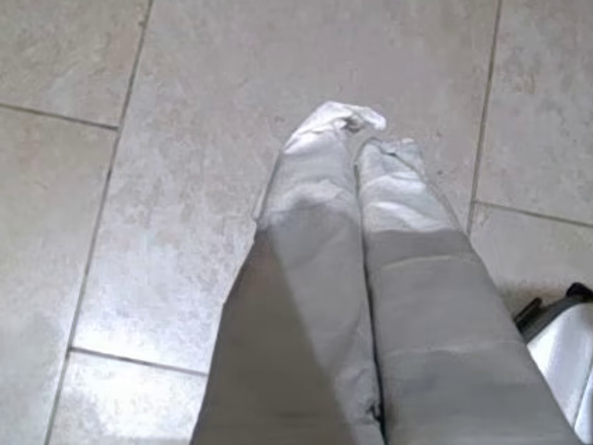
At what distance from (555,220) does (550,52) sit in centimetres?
17.1

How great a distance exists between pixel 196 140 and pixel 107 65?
0.365 ft

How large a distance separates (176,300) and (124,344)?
60mm

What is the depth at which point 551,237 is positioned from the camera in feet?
2.921

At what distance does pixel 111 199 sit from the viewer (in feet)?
2.777

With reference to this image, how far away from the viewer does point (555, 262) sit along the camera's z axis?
885mm

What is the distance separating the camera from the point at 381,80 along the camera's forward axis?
0.901 meters

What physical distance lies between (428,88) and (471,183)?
0.337ft

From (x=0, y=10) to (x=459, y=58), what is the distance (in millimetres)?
447

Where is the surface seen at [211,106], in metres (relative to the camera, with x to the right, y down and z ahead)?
(-0.082, -0.111, 0.875)

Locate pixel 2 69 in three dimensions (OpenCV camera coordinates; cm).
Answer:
(-27.8, -14.4, 85.8)

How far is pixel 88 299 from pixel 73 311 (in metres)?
0.017

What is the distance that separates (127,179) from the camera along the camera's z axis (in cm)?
85.2

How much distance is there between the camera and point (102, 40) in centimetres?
87.6

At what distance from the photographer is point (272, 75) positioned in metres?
0.889

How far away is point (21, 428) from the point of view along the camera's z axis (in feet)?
2.612

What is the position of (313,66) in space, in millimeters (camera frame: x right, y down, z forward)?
(14, -151, 895)

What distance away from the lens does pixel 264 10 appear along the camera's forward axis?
0.901 m
